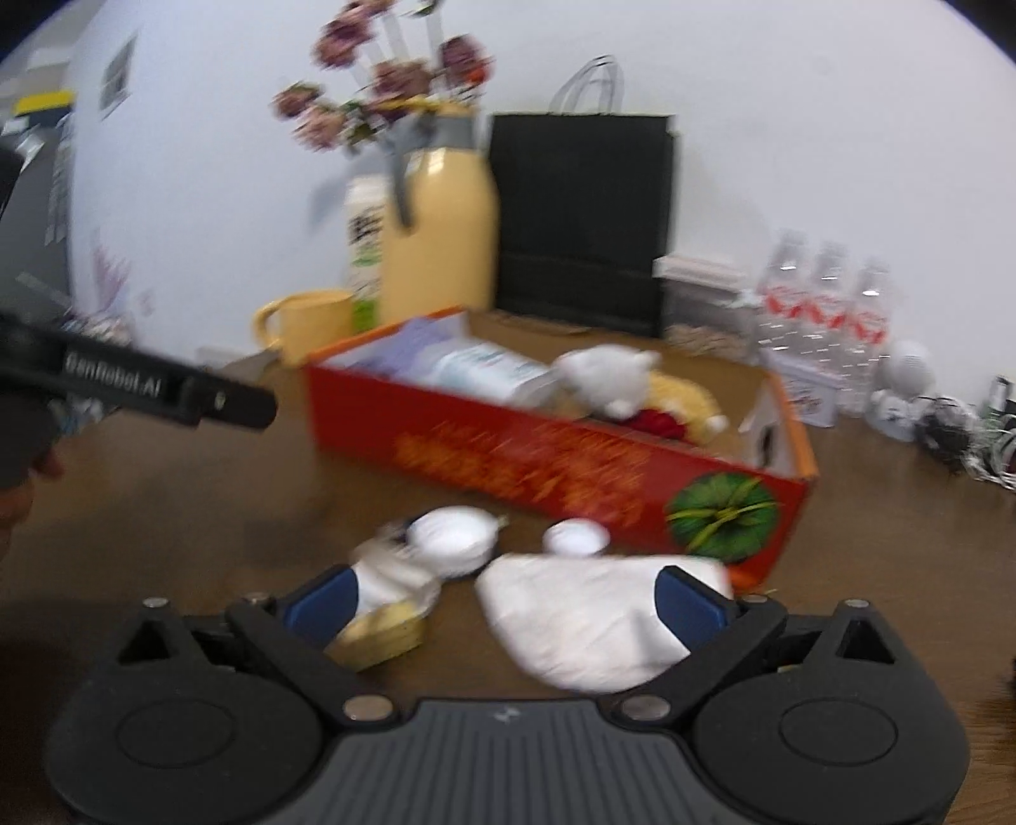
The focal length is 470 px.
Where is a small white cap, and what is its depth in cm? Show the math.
Location: (574, 537)
Edges: (542, 538), (609, 538)
Span in the image = 609 - 542 = 67 px
True span ~ 3.7 cm
Depth = focal length * true span / span in the image = 470 * 3.7 / 67 = 26.0 cm
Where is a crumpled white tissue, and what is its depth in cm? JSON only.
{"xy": [590, 609], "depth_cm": 19.3}
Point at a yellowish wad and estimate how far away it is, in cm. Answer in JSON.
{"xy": [387, 619], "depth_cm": 17.7}
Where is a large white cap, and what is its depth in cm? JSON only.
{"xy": [451, 540], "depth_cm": 23.1}
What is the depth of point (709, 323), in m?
0.493
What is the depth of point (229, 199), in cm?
87.9
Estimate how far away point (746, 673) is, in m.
0.068
